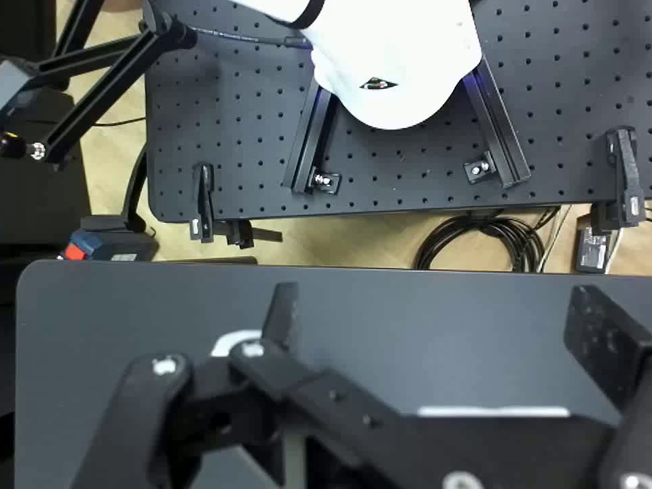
distance from camera to the point at (247, 382)?
109 mm from the camera.
How far is the point at (620, 361) from where the picture was taken?
That's 128 mm.
Length of the straight line joining the point at (162, 295) and the point at (193, 229)?
Approximately 197 mm.
does the point at (275, 147) sit further than 320 mm away from the lens
Yes.
The point at (218, 381) is how far from the camera?
About 113 mm.
Camera distance of the point at (193, 229)?
554 mm, roughly.
